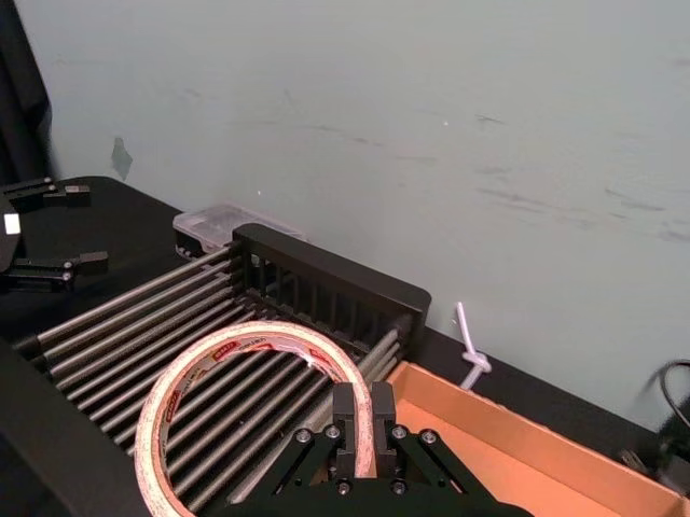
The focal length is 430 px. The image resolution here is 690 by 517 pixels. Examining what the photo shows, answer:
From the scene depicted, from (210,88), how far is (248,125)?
77mm

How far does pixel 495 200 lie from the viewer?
37.2 cm

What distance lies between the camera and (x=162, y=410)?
0.170 meters

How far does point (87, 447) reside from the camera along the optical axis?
0.686ft

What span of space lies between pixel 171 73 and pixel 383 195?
36.3cm

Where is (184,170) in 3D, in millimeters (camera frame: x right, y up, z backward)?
(-246, 142, -640)

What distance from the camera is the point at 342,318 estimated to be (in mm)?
409

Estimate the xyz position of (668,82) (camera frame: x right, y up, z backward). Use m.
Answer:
(0.211, 0.120, -0.277)

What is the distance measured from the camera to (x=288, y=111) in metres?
0.478

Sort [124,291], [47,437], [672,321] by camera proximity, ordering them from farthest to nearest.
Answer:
[124,291] > [672,321] > [47,437]

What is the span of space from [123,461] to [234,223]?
1.165ft

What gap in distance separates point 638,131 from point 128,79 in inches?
26.32

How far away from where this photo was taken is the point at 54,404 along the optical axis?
0.231m

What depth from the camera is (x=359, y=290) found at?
359 millimetres

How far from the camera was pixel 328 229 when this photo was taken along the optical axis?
1.660 feet

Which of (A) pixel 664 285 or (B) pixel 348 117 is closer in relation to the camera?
(A) pixel 664 285

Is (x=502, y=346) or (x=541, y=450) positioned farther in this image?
(x=502, y=346)

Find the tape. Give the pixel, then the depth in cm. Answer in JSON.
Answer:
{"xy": [245, 362], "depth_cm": 36.9}
